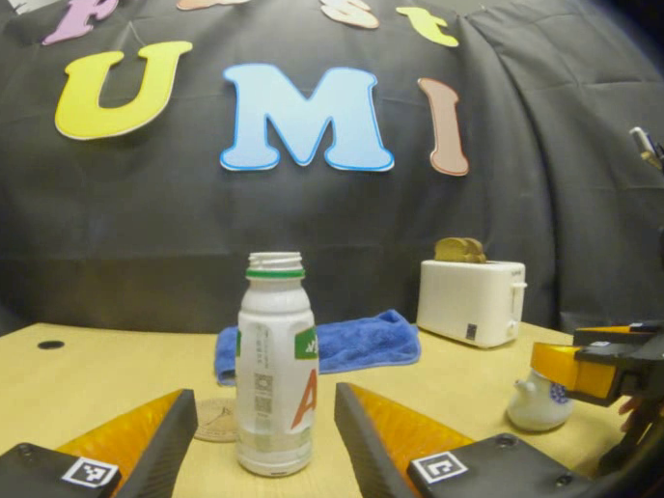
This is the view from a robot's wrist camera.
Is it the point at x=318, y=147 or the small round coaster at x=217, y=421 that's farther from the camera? the point at x=318, y=147
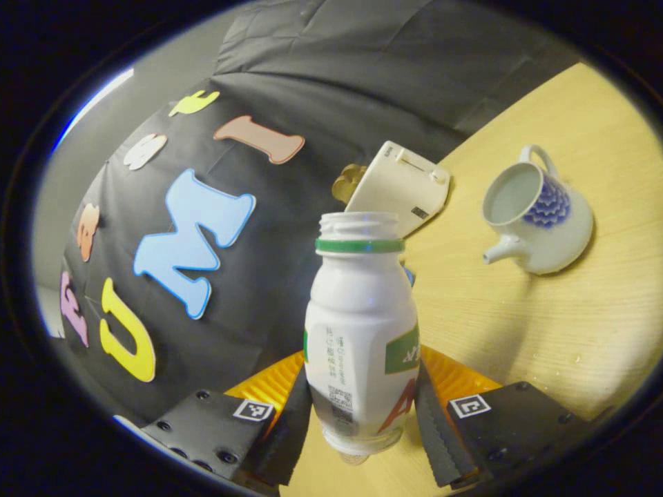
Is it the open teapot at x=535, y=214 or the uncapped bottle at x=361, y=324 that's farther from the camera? the open teapot
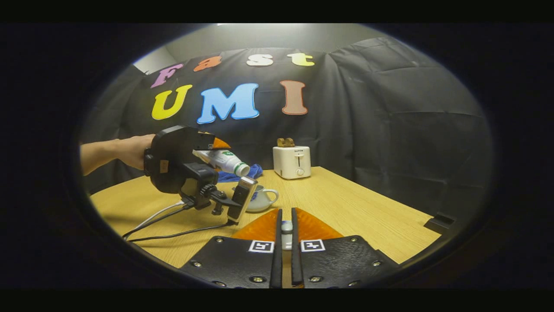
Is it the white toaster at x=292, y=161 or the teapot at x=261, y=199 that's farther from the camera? the white toaster
